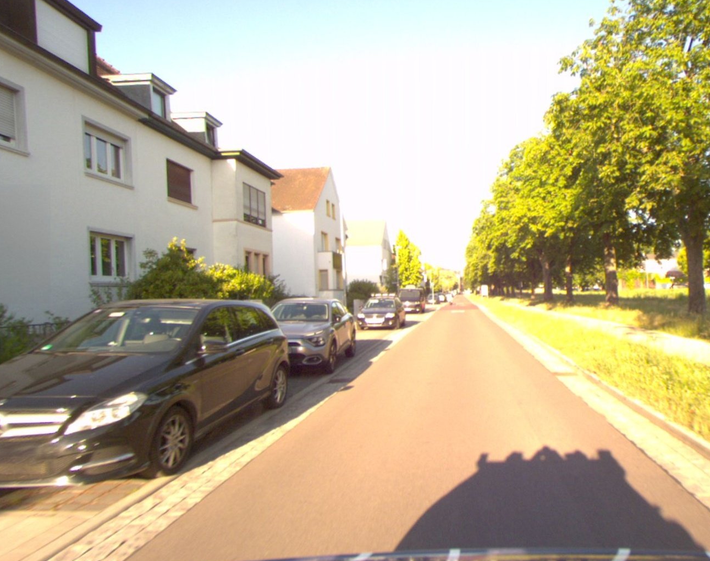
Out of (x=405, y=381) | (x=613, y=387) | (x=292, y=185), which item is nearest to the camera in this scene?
(x=613, y=387)

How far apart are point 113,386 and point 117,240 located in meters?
13.2

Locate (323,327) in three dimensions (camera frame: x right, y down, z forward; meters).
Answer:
(-0.57, 1.02, 11.05)

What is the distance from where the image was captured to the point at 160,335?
584 centimetres

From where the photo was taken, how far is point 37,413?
442 centimetres

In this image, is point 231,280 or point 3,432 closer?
point 3,432

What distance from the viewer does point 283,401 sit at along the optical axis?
770 cm

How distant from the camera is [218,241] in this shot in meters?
22.3

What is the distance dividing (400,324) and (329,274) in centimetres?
1569

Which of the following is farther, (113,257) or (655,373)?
(113,257)

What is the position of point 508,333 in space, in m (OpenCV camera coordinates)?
(5.67, 1.92, 17.43)

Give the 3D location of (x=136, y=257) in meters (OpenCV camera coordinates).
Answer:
(-6.56, -0.68, 17.47)

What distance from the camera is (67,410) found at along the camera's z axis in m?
4.44

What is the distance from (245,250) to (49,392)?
18151 mm

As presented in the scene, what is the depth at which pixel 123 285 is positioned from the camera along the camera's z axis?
55.9 feet

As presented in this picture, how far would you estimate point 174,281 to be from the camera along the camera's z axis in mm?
15018

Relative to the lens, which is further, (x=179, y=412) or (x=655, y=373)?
(x=655, y=373)

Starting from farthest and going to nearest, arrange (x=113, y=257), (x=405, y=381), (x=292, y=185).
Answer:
(x=292, y=185)
(x=113, y=257)
(x=405, y=381)

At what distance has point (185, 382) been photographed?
532cm

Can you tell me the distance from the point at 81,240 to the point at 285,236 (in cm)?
2186

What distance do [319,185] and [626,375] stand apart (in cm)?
3334

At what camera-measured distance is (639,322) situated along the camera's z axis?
16.1 m

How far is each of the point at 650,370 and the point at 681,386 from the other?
4.46ft
